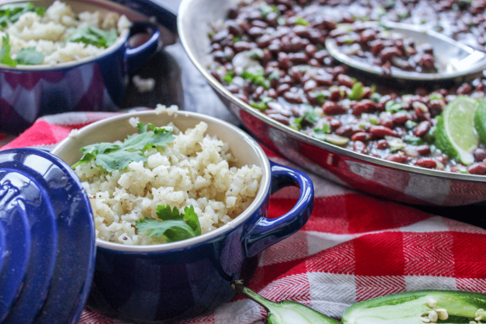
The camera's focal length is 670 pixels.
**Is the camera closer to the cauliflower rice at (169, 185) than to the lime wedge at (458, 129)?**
yes

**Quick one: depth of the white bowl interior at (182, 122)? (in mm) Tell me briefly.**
The white bowl interior at (182, 122) appears at a camera distance of 346 mm.

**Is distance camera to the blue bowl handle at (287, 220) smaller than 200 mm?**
no

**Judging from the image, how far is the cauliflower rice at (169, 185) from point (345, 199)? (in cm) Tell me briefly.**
The cauliflower rice at (169, 185) and point (345, 199) are 12.2 cm apart.

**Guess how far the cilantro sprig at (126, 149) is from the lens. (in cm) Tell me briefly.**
The distance from the camera to the cilantro sprig at (126, 149) is 31.7 cm.

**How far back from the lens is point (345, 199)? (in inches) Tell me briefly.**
Measured from the camera, point (345, 199) is 15.0 in away.

